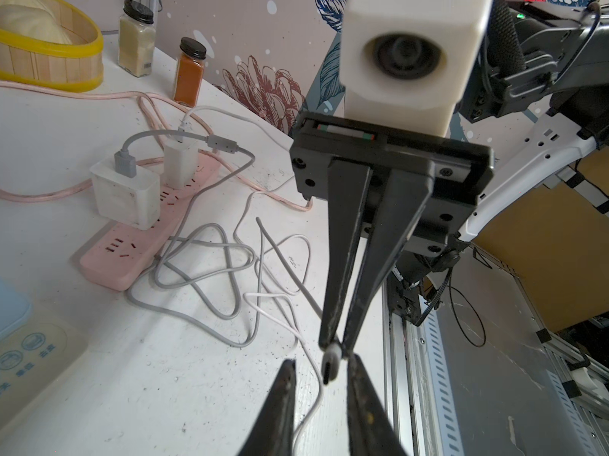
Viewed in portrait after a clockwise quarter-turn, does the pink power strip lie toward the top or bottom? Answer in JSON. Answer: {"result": "top"}
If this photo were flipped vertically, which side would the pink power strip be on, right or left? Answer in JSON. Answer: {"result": "left"}
